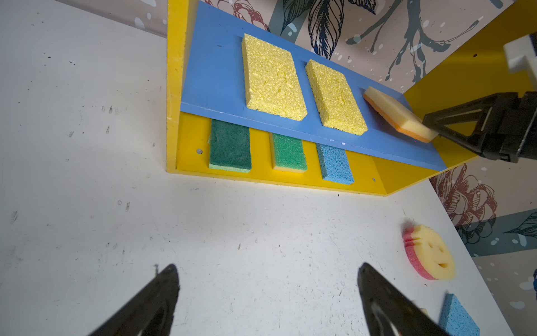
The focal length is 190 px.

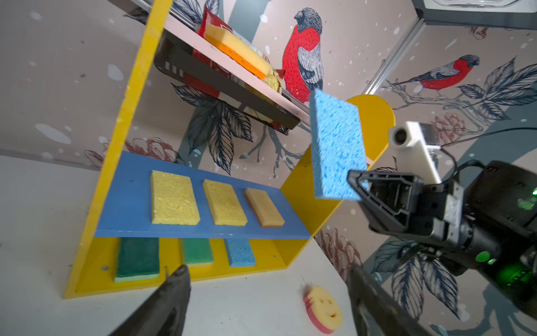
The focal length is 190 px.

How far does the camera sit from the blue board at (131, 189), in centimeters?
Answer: Approx. 33.4 centimeters.
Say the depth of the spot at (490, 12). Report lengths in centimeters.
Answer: Approx. 57.8 centimeters.
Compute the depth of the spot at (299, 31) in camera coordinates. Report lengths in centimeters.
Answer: Approx. 60.2 centimeters.
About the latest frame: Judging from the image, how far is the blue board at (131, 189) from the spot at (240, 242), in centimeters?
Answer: Approx. 31.9 centimeters.
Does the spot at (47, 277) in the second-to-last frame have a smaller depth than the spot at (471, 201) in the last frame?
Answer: Yes.
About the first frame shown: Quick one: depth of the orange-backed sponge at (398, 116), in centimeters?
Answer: Approx. 29.4 centimeters.
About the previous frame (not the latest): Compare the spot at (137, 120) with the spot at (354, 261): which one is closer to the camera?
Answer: The spot at (137, 120).
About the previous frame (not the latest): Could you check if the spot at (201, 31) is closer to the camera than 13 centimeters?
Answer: No.
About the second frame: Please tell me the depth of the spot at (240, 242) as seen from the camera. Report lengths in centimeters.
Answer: Approx. 55.2 centimeters.
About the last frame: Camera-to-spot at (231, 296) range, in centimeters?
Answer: Approx. 44.3 centimeters.
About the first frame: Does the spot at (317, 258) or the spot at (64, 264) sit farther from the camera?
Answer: The spot at (317, 258).
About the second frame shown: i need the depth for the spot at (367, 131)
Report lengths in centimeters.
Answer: Approx. 50.0 centimeters.
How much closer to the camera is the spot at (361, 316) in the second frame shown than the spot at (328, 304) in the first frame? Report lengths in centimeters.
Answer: 22.1 centimeters.
